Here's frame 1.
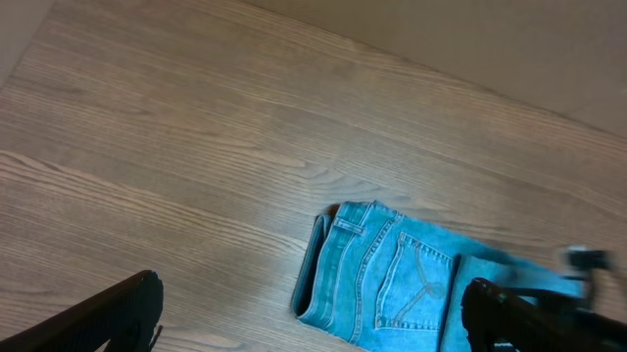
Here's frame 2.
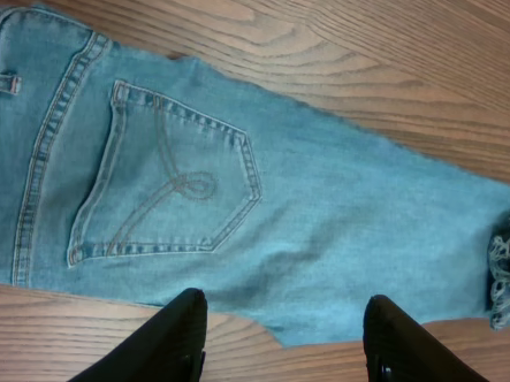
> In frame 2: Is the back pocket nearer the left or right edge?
left
